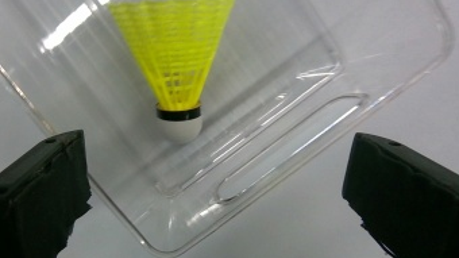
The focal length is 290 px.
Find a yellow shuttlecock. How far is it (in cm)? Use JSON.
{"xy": [170, 29], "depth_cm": 15.1}
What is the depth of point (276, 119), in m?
0.199
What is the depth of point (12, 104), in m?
0.186
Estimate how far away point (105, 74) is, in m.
0.186
